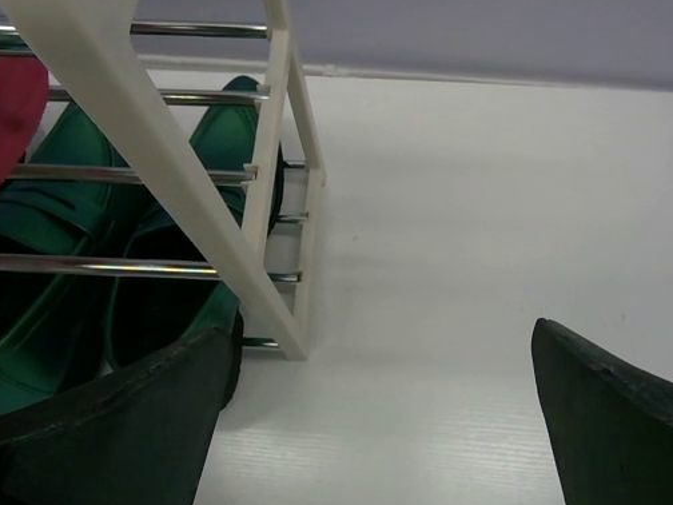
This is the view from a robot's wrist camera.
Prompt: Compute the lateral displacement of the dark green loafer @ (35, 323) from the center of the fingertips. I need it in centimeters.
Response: Left: 23 cm

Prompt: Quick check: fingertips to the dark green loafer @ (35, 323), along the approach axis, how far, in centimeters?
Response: About 11 cm

